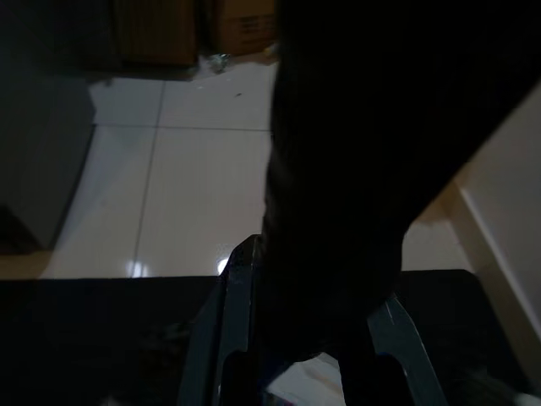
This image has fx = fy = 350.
Question: Range to the point at (418,338)? A rough figure will do. Answer in a sentence.
Answer: It's 3 in away.

Question: Need the farther of the point at (247,341) and the point at (80,203) from the camera. Answer in a sentence.
Answer: The point at (80,203) is the more distant one.

Question: Guess how far the point at (483,239) is from the lens. A rough figure will do. Answer in a sentence.
Answer: The depth is 38 in.

Question: Is distance camera to the point at (418,341) smaller than 1.5 in? Answer yes or no.
Answer: no

